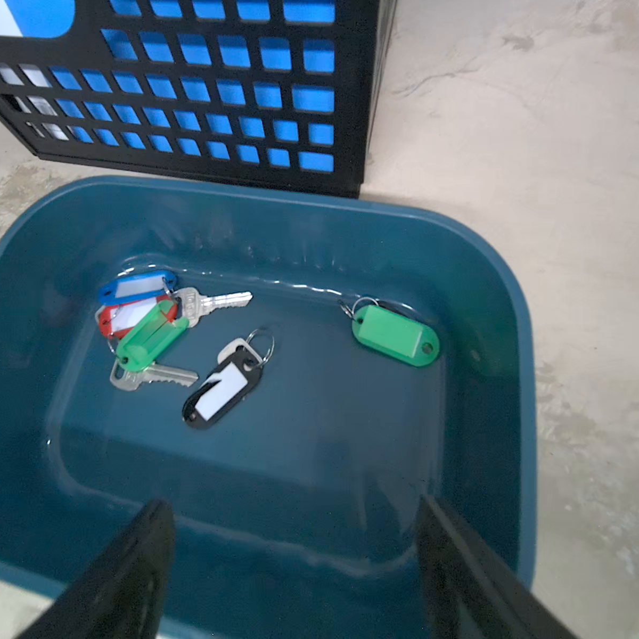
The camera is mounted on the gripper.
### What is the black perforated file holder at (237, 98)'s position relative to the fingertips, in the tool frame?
I'd say 1.3 in left, 3.9 in up and 6.5 in forward.

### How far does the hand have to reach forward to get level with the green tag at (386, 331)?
4.6 in from the fingertips.

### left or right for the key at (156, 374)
Left.

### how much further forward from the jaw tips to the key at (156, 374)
4.5 in from the fingertips.

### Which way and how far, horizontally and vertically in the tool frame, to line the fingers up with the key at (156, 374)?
In the end effector's frame, pointing the fingers straight at the key at (156, 374) calls for a shift of 3.3 in left and 1.5 in down.

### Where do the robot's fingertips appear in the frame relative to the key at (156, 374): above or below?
The robot's fingertips appear below the key at (156, 374) in the frame.

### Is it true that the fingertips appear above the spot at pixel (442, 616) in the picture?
Yes.

